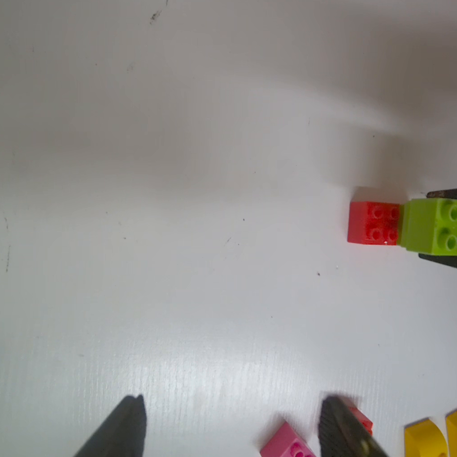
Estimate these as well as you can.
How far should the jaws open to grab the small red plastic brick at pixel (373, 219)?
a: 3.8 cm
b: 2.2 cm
a
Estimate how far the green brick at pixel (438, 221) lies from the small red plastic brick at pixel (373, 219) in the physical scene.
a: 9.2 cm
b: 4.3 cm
b
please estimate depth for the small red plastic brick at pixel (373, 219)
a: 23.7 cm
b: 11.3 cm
a
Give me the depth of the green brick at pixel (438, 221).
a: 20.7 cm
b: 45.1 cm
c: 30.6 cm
a
